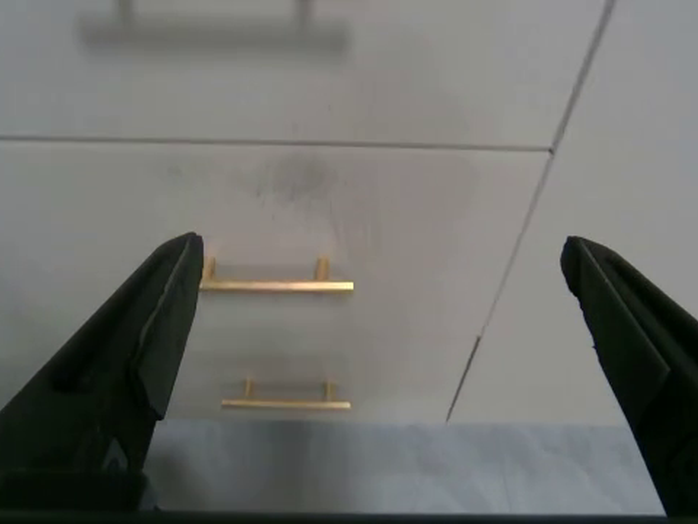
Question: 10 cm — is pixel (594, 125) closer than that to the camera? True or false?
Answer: False

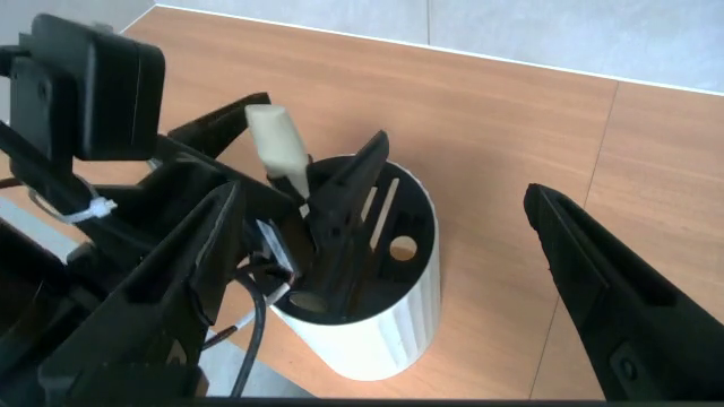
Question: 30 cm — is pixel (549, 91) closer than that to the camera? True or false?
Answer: False

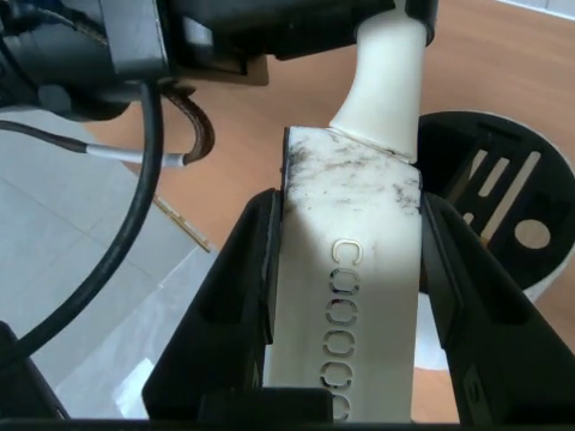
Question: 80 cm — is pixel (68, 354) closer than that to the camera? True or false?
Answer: False

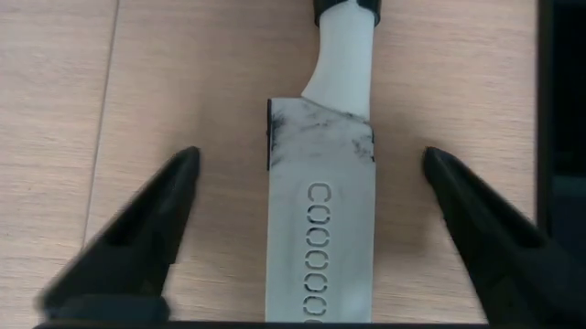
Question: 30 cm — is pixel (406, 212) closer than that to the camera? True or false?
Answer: True

